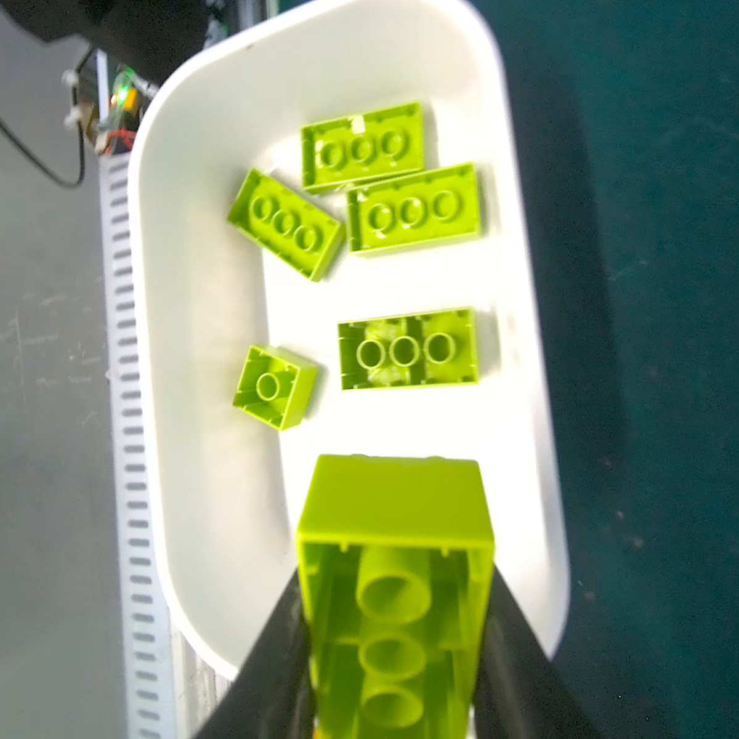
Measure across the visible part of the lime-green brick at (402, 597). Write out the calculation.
True span: about 3.2 cm
Opposite edges: (302, 597), (488, 597)
Apparent span = 488 - 302 = 186 px
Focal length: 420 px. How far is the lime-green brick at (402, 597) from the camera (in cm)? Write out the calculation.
Distance from the camera = focal length * true span / apparent span = 420 * 3.2 / 186 = 7.2 cm
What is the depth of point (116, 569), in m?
0.268
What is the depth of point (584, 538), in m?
0.184
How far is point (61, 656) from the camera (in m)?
0.282
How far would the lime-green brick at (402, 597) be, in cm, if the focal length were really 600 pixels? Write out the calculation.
Distance from the camera = focal length * true span / apparent span = 600 * 3.2 / 186 = 10.3 cm
